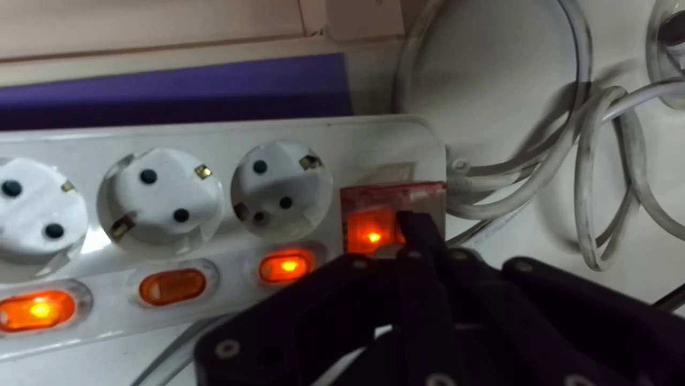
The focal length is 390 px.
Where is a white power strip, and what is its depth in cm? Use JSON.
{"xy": [379, 149], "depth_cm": 16.4}
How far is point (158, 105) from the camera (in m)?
0.166
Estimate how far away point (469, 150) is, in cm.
23.3
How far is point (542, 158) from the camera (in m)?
0.238
